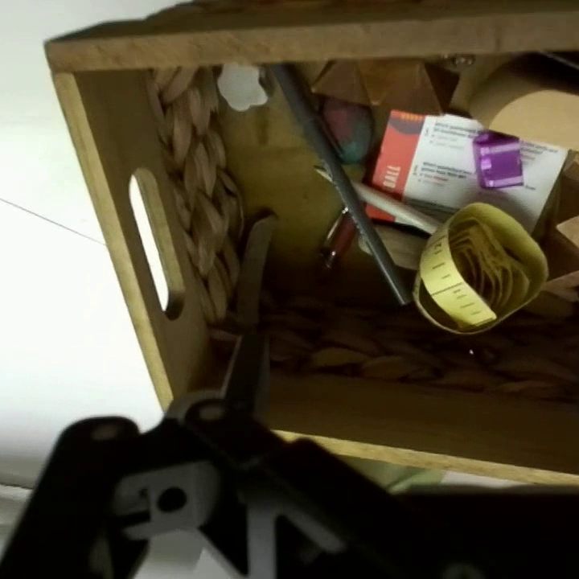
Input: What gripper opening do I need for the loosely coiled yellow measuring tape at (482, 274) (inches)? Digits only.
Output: 2.7
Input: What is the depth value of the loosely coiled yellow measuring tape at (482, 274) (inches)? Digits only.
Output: 11.7
